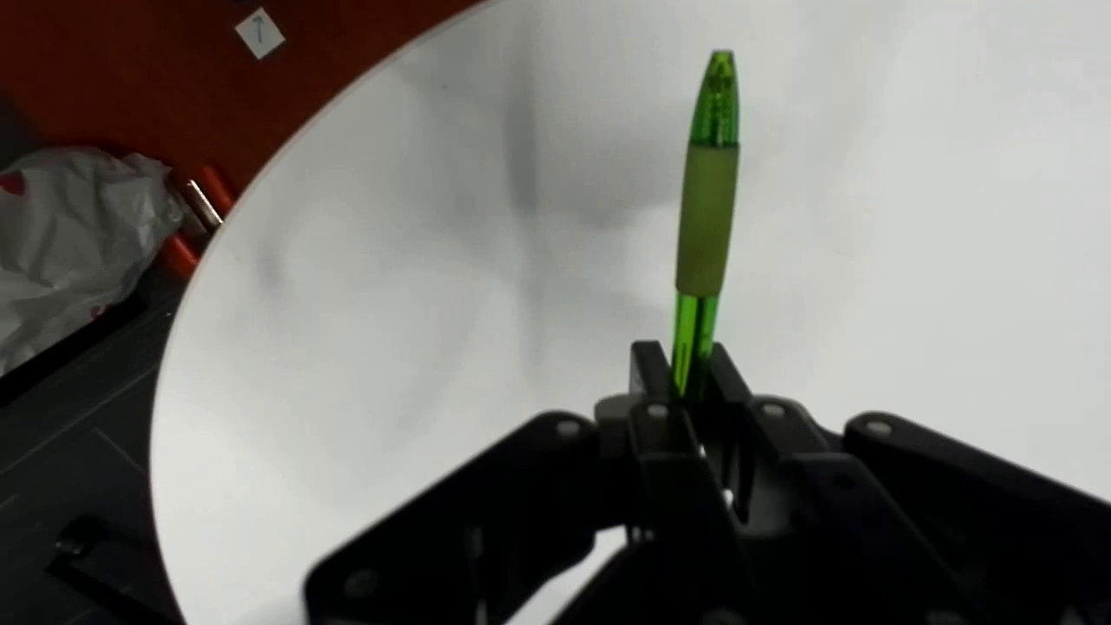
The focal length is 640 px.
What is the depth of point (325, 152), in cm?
25.3
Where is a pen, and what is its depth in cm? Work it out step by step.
Location: (712, 148)
Edge pixels: (679, 221), (730, 227)
Size in the image = √((730 − 679)² + (227 − 221)²) = 51 px
Physical size ≈ 1.0 cm
Depth = focal length × physical size ÷ size in the image = 640 × 1.0 ÷ 51 = 12.5 cm
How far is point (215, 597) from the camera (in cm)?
34.2
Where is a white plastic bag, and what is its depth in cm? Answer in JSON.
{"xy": [90, 211], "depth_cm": 87.3}
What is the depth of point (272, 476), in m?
0.31
